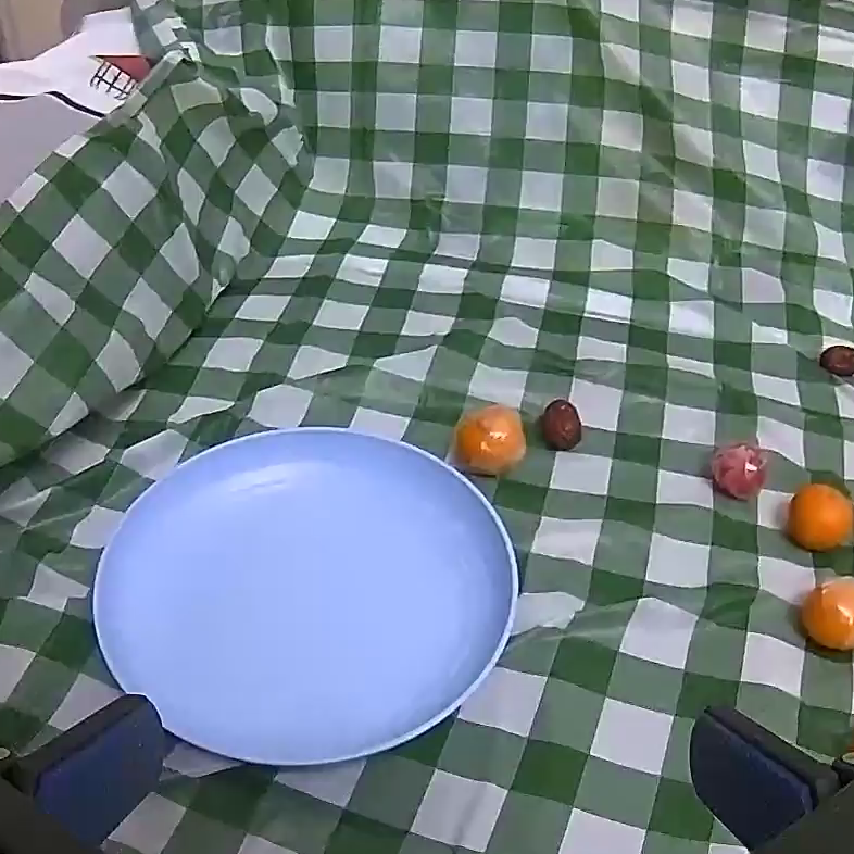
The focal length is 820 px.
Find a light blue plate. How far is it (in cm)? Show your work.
Location: (304, 594)
Endpoints: (93, 597), (515, 597)
Apparent size = 515 - 93 = 422 px
Actual size ≈ 19.9 cm
Distance = focal length * actual size / apparent size = 820 * 19.9 / 422 = 38.7 cm
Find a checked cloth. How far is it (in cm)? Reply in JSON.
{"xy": [630, 99], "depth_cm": 57.0}
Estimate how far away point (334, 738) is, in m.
0.338
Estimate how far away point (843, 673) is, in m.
0.365
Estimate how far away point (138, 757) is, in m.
0.116
